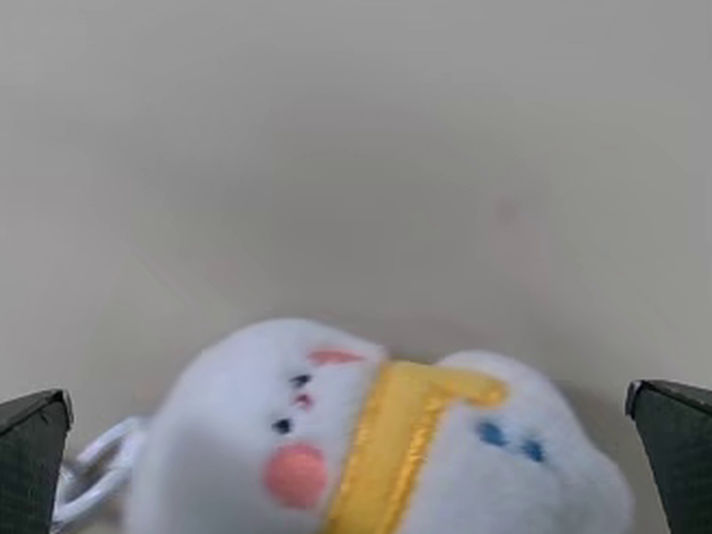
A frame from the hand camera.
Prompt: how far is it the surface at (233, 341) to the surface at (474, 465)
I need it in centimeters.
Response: Roughly 4.3 centimetres in a straight line.

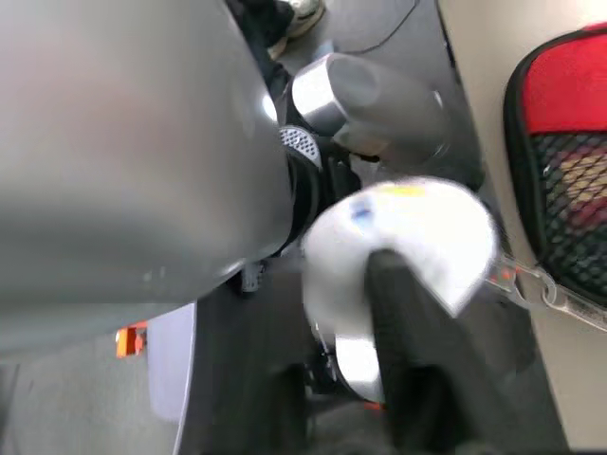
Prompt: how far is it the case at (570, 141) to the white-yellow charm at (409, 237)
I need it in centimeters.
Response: Roughly 16.0 centimetres in a straight line.

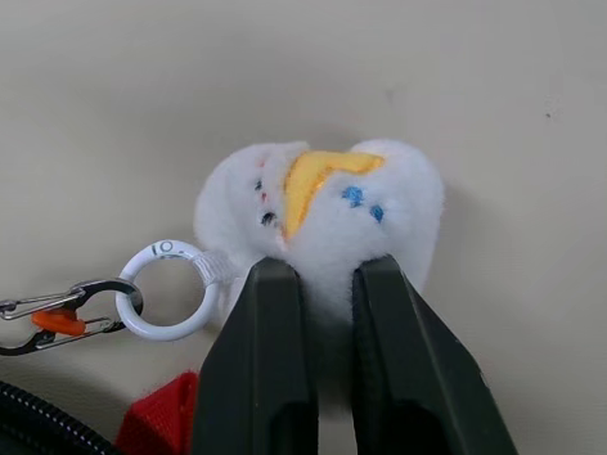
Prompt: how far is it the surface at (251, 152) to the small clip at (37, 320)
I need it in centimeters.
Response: Roughly 5.9 centimetres in a straight line.

